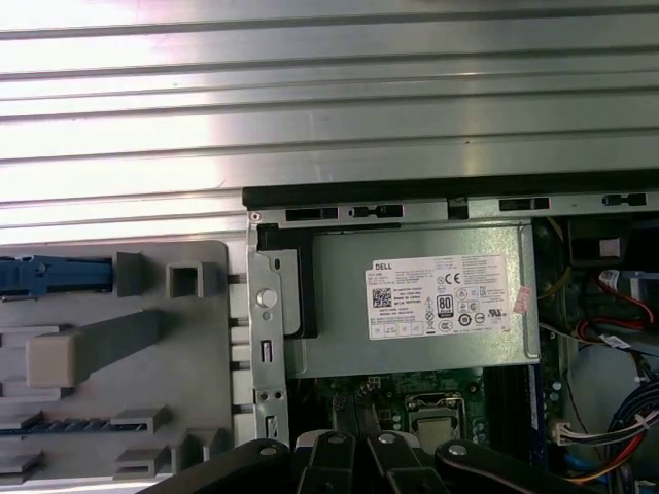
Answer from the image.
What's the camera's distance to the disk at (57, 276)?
26.1 cm.
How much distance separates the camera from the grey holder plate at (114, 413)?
36.2 cm.
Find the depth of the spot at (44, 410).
36.0 cm.
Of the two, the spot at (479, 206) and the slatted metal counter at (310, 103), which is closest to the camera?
The spot at (479, 206).
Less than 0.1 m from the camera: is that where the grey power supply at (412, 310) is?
No.
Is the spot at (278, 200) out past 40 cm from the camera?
No.
